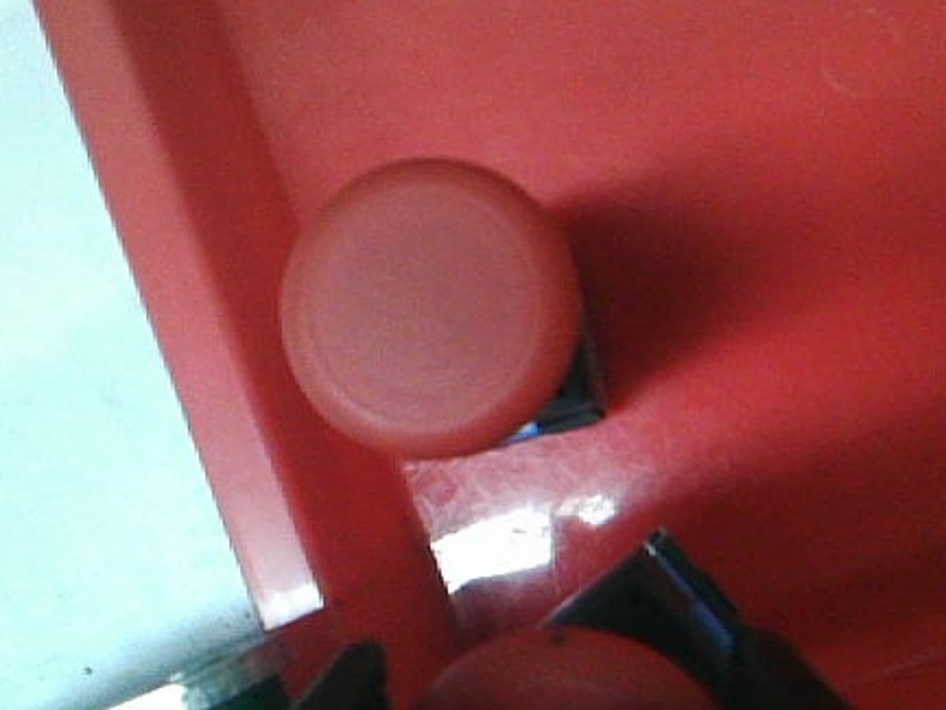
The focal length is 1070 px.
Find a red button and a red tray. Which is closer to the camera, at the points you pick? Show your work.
Red button: at (433, 300), depth ≈ 13.8 cm
Red tray: at (907, 197), depth ≈ 20.3 cm
Depths: 13.8 < 20.3
Closer to the camera: red button
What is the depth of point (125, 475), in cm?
22.2
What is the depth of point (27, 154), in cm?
22.6
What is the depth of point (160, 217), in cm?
18.9
